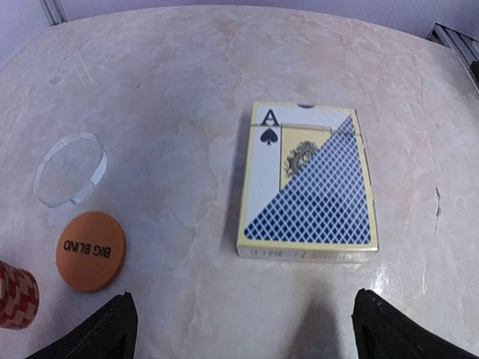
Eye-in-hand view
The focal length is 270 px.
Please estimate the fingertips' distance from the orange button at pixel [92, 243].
about 0.09 m
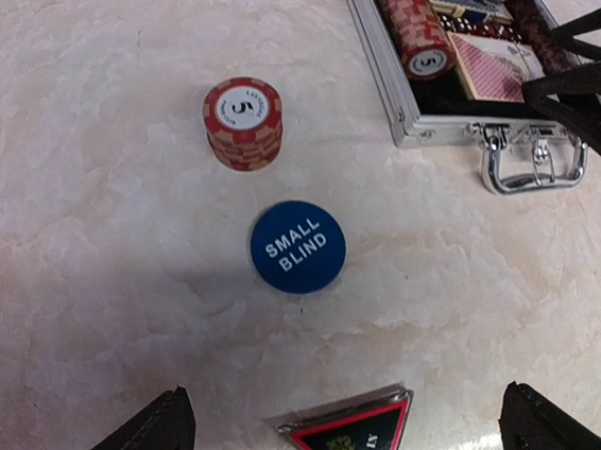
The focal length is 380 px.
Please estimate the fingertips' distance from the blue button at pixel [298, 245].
about 0.11 m
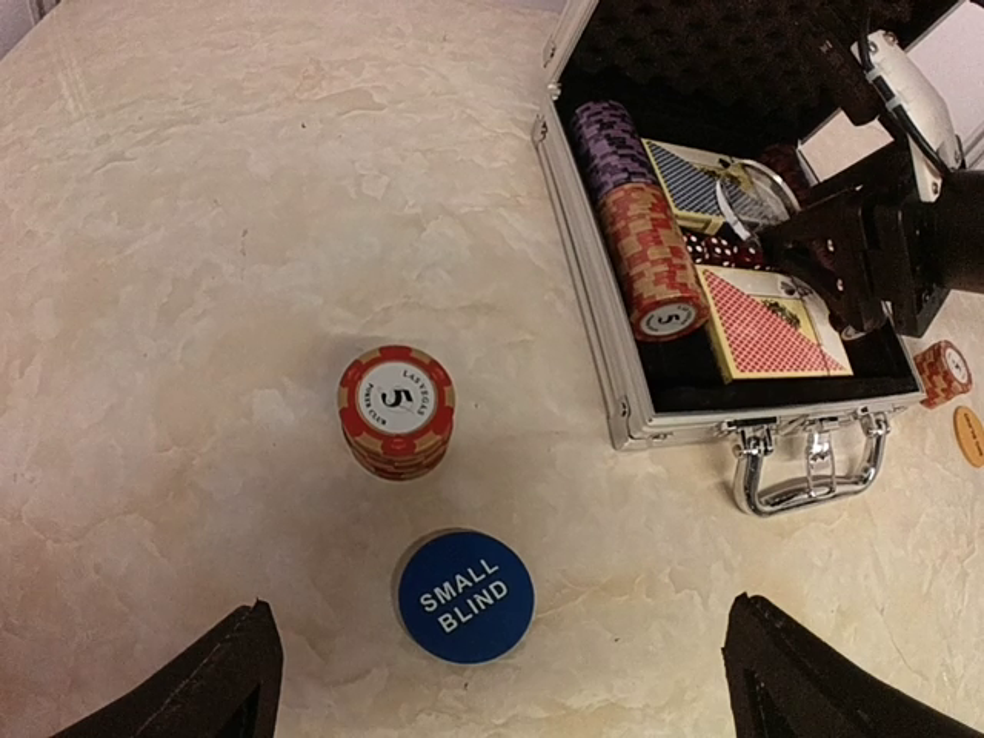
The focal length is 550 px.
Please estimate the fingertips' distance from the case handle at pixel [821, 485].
about 0.20 m
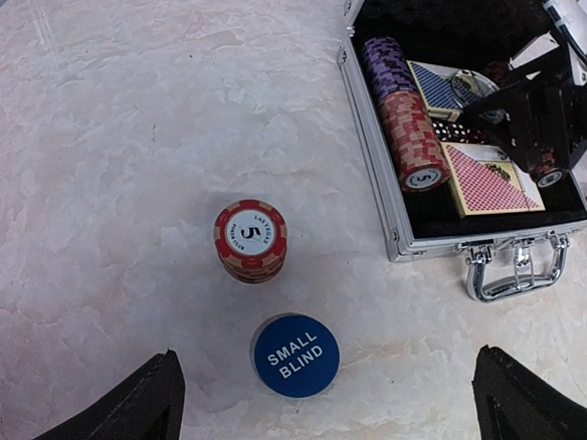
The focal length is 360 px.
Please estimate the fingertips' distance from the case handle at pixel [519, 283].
about 0.20 m
